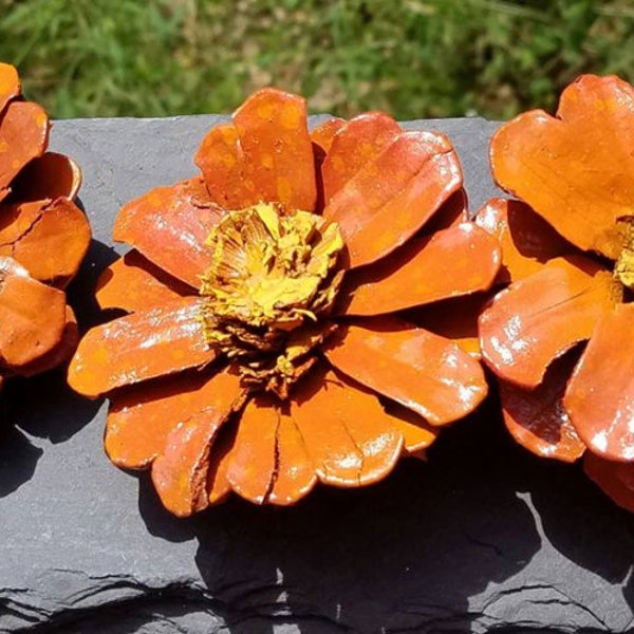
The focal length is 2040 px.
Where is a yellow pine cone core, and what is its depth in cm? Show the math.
Pixel: (269, 292)
Edge pixels: (261, 387), (278, 203)
Size in pixels = √((278 − 261)² + (387 − 203)²) = 185 px
Physical size ≈ 2.7 cm
Depth = focal length × physical size / size in pixels = 2040 × 2.7 / 185 = 29.8 cm
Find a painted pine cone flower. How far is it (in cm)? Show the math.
Pixel: (284, 311)
Edge pixels: (151, 469), (433, 136)
Size in pixels = √((433 − 151)² + (469 − 136)²) = 436 px
Physical size ≈ 6.5 cm
Depth = focal length × physical size / size in pixels = 2040 × 6.5 / 436 = 30.4 cm
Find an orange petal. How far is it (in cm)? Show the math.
Pixel: (410, 368)
Edge pixels: (334, 336), (482, 397)
Size in pixels = √((482 − 334)² + (397 − 336)²) = 160 px
Physical size ≈ 2.3 cm
Depth = focal length × physical size / size in pixels = 2040 × 2.3 / 160 = 29.3 cm
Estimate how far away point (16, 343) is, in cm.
31.2
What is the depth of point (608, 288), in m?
0.299
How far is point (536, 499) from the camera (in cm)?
31.5
